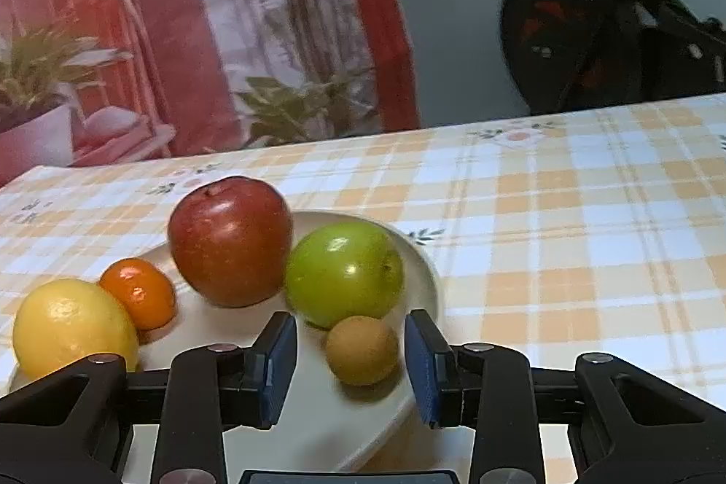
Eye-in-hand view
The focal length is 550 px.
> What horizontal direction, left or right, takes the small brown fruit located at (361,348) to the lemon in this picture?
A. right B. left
B. left
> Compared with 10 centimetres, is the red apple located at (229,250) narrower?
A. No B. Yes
B. Yes
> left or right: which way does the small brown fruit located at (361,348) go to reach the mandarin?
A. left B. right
A. left
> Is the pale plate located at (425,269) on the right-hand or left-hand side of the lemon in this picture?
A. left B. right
B. right
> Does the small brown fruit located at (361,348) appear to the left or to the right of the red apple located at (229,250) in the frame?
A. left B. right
B. right
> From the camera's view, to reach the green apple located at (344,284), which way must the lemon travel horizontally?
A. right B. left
A. right
